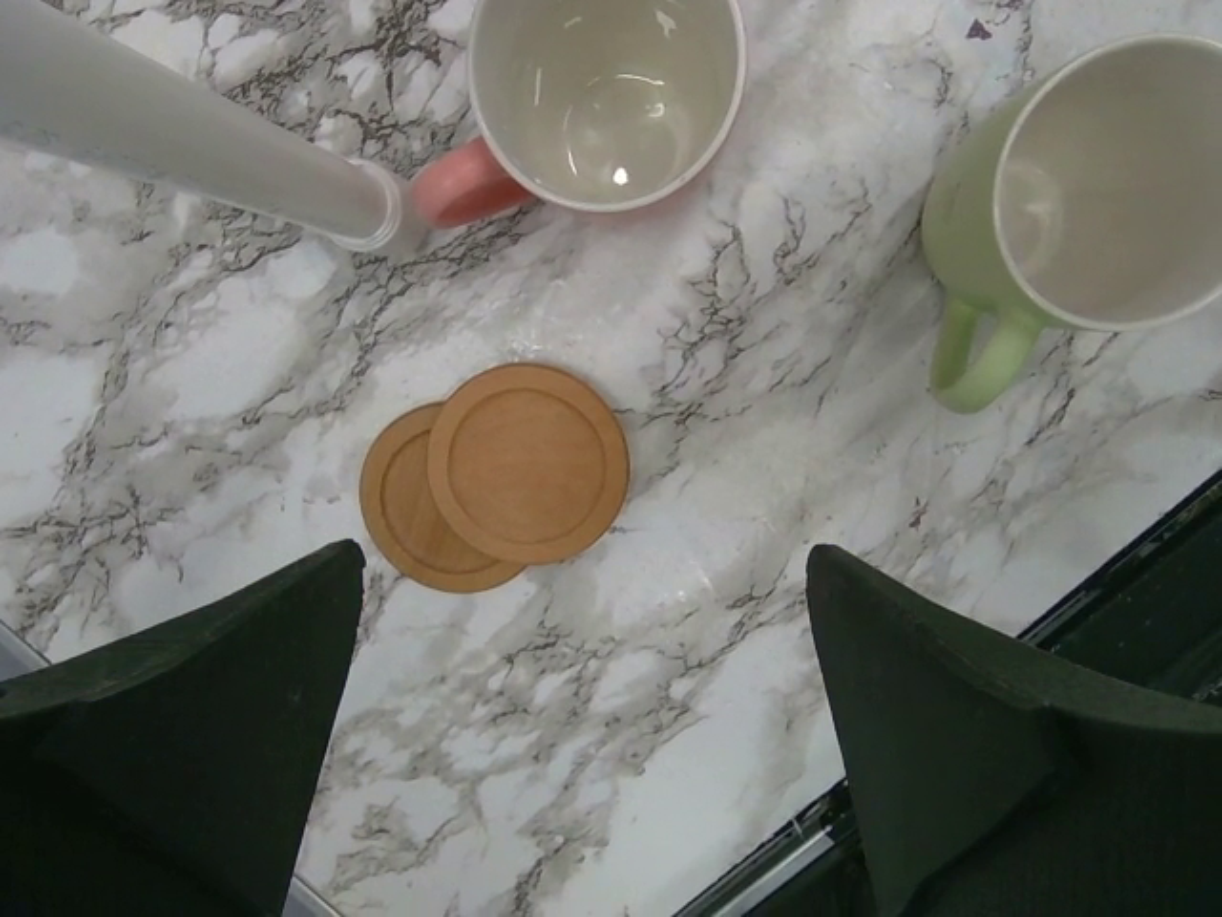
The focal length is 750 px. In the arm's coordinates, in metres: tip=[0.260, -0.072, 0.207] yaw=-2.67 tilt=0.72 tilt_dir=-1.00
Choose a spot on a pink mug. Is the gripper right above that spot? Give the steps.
Pink mug: pixel (604, 100)
Spot straight below the gripper: (639, 444)
Offset right in the image ≈ -0.013 m
Offset up in the image ≈ 0.142 m
Image right, in the arm's axes = (cos(yaw), sin(yaw)) = (cos(-2.67), sin(-2.67)) = (-0.891, -0.454)
Image up, in the arm's axes = (-sin(yaw), cos(yaw)) = (0.454, -0.891)
Move = offset right * image right + offset up * image up = -0.013 * (-0.891, -0.454) + 0.142 * (0.454, -0.891) = (0.076, -0.121) m
Target = tip + move = (0.260, -0.072) + (0.076, -0.121) = (0.336, -0.193) m
Length of the move = sqrt(0.076^2 + (-0.121)^2) = 0.143 m
Lined up (within 0.02 m)? 0.143 >= 0.02, so no
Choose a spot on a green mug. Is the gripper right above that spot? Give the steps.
Green mug: pixel (1072, 214)
Spot straight below the gripper: (639, 444)
Offset right in the image ≈ 0.174 m
Offset up in the image ≈ 0.094 m
Image right, in the arm's axes = (cos(yaw), sin(yaw)) = (cos(-2.67), sin(-2.67)) = (-0.891, -0.454)
Image up, in the arm's axes = (-sin(yaw), cos(yaw)) = (0.454, -0.891)
Move = offset right * image right + offset up * image up = 0.174 * (-0.891, -0.454) + 0.094 * (0.454, -0.891) = (-0.112, -0.163) m
Target = tip + move = (0.260, -0.072) + (-0.112, -0.163) = (0.148, -0.235) m
Length of the move = sqrt((-0.112)^2 + (-0.163)^2) = 0.198 m
Lined up (within 0.02 m)? 0.198 >= 0.02, so no
